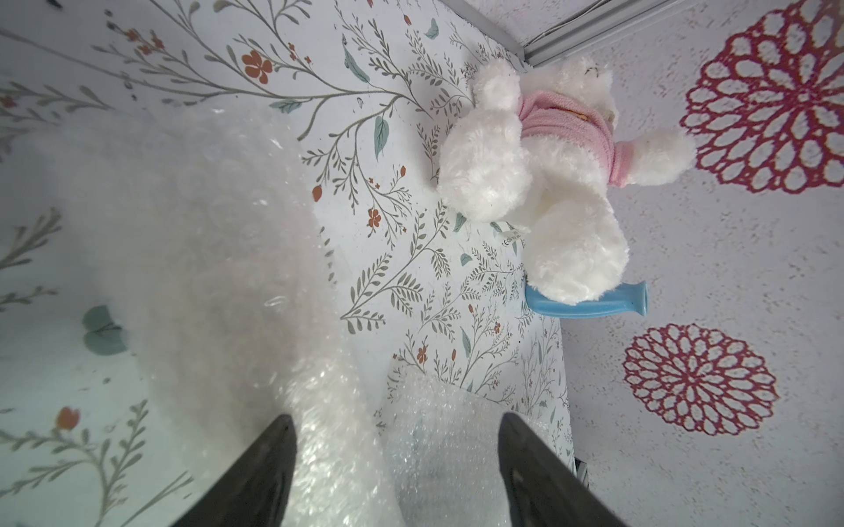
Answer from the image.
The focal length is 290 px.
For the jaws to reach the white plush toy, they need to travel 161 mm right, 45 mm up and 240 mm forward.
The side of the gripper that the blue vase is on is the right.
